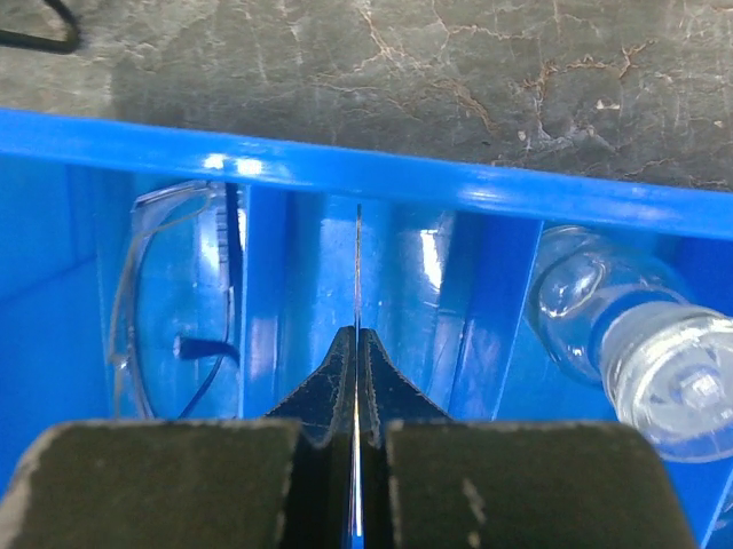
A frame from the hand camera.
(1) The spot at column 680, row 164 is how far from the camera?
Solution: roughly 179 millimetres
(2) quick q: the spot at column 340, row 348 under 50 millimetres from the cam? Write 1 for yes and 0 for no.
Solution: 0
(3) Estimate the distance from the camera to the spot at column 526, row 109.
Solution: roughly 174 millimetres
(4) The spot at column 381, row 85 is less than 70 millimetres from camera, true? Write 1 for yes and 0 for no.
Solution: 0
